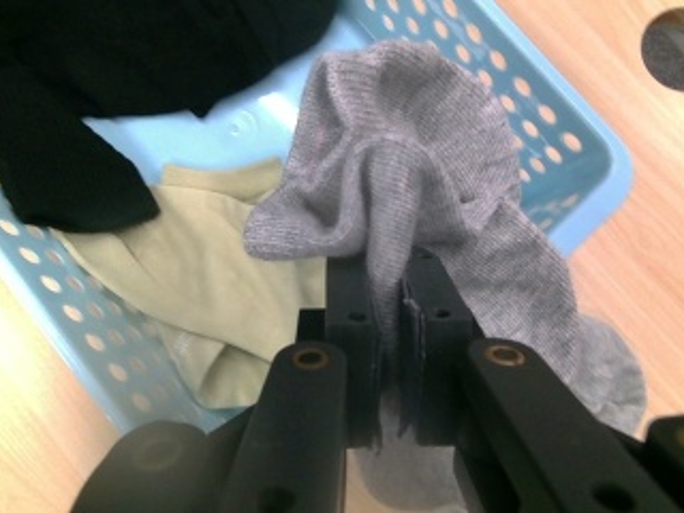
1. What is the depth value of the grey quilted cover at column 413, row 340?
I can't answer that: there isn't a grey quilted cover in the photo.
2. distance camera the point at column 3, row 368
25.7cm
